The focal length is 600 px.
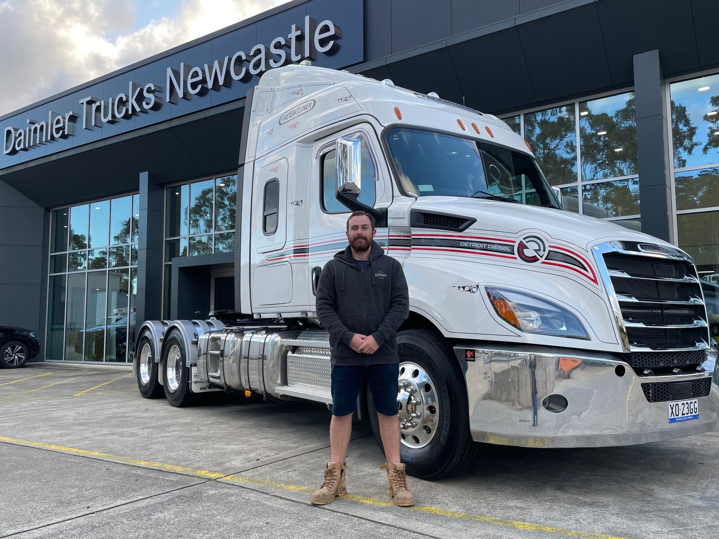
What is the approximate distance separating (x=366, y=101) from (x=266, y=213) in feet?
6.17

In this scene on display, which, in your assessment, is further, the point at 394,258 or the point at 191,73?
the point at 191,73

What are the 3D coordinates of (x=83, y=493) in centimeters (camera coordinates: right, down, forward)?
(-192, 157, 420)

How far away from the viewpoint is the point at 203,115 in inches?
590

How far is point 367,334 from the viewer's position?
13.2ft

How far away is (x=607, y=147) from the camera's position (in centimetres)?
1119

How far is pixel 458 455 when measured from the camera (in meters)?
4.26

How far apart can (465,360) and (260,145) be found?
13.0 feet

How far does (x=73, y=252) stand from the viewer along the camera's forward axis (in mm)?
21342

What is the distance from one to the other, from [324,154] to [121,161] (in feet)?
46.0

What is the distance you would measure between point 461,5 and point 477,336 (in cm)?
890

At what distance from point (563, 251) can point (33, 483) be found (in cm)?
421

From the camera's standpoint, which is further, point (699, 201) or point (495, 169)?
point (699, 201)

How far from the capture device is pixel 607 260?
4.07 m

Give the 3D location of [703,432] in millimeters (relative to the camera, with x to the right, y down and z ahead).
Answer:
(2453, 1164, 4276)

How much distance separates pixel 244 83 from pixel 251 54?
68 centimetres

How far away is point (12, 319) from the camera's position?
2123 centimetres

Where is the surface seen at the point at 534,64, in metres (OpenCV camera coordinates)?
(3.18, -3.72, 10.99)

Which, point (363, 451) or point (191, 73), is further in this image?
point (191, 73)

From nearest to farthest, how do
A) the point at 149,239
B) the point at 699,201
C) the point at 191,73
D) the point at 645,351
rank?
the point at 645,351 → the point at 699,201 → the point at 191,73 → the point at 149,239

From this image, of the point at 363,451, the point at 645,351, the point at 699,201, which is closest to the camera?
the point at 645,351

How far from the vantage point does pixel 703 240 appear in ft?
33.4

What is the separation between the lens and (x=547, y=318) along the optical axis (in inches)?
157
